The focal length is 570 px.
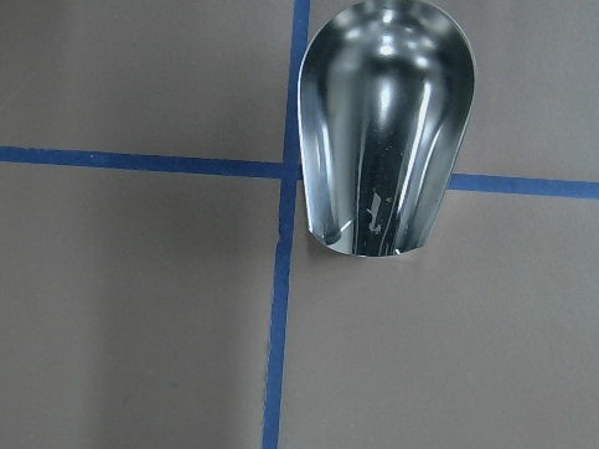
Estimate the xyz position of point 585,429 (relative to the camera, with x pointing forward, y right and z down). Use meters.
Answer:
(0.355, 0.174, 0.125)

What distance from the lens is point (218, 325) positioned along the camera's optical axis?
1.183 ft

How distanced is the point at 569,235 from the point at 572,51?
112mm

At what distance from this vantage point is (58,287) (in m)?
0.363

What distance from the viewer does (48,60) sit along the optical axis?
36.3cm

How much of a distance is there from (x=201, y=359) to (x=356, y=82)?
0.634 ft

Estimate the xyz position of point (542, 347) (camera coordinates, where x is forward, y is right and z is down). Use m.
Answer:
(0.356, 0.148, 0.075)

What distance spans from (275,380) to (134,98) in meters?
0.200

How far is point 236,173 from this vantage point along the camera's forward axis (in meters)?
0.361

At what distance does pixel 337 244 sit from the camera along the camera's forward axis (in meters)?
0.346

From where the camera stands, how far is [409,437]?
1.174 feet

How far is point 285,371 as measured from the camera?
14.16 inches

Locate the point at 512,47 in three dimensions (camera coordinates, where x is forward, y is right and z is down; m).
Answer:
(0.356, 0.131, -0.109)

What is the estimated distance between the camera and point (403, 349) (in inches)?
14.09

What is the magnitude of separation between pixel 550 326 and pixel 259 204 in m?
0.193

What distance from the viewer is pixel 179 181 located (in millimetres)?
361

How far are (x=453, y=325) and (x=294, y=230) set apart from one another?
0.374 ft

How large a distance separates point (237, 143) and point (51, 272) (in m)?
0.145
